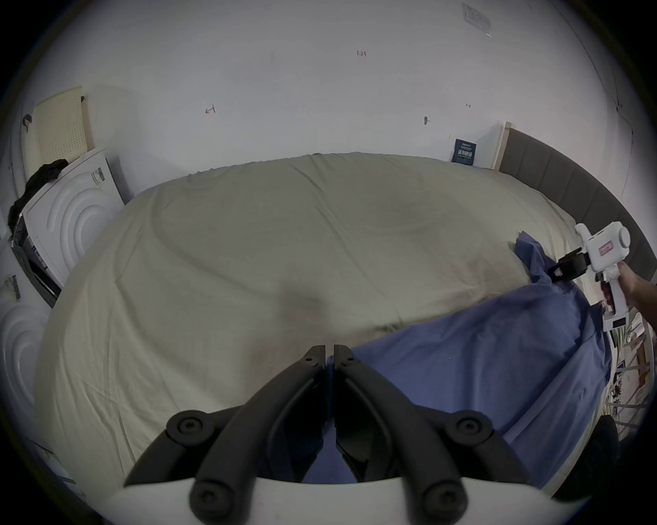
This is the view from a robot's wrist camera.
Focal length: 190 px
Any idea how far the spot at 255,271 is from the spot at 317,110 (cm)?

About 75.9 cm.

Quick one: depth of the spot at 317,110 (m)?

About 0.644 m.

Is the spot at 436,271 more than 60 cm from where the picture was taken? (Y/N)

N.

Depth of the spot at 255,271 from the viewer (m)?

About 0.251 m.

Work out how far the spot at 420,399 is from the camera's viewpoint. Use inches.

About 5.5 in.

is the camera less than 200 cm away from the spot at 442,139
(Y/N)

Y.

